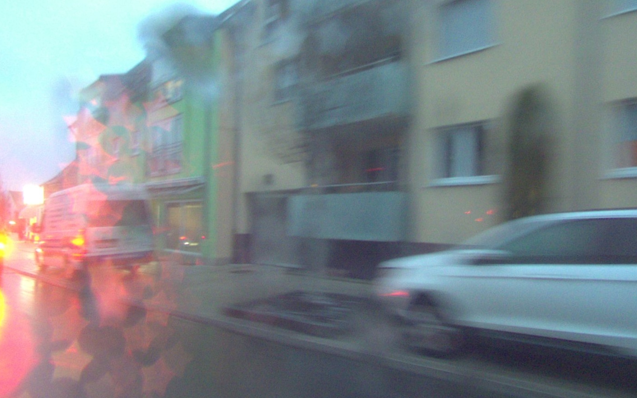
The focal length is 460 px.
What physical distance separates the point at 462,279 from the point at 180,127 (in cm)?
1524

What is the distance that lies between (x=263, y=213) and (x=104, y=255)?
5.71 meters

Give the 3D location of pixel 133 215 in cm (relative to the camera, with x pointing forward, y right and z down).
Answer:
(1277, -527, 45)

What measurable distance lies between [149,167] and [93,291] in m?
8.92

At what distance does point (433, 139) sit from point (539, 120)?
263cm

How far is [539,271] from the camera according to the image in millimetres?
4578

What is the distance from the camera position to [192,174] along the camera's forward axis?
54.0 ft

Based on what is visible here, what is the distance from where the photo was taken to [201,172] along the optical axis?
52.1 ft

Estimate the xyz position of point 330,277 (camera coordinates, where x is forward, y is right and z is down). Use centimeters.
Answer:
(1140, 28, 190)

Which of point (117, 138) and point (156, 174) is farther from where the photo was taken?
point (117, 138)

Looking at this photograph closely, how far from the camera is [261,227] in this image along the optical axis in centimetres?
1520

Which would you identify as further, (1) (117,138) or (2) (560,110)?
(1) (117,138)

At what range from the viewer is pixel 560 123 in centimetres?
868

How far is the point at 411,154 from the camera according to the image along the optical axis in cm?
1092

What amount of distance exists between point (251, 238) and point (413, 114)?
725cm

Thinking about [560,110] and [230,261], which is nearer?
[560,110]

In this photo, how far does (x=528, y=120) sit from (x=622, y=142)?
159 cm

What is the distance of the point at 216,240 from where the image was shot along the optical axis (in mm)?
15141

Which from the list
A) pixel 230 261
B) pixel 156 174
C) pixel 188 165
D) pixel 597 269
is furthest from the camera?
pixel 156 174

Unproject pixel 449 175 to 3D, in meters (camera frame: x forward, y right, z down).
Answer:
(10.45, 2.91, -0.52)

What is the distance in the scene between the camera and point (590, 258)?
4.29 meters

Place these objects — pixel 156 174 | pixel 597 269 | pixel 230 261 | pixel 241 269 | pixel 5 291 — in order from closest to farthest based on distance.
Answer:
1. pixel 597 269
2. pixel 5 291
3. pixel 241 269
4. pixel 230 261
5. pixel 156 174

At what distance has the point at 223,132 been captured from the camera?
50.7ft
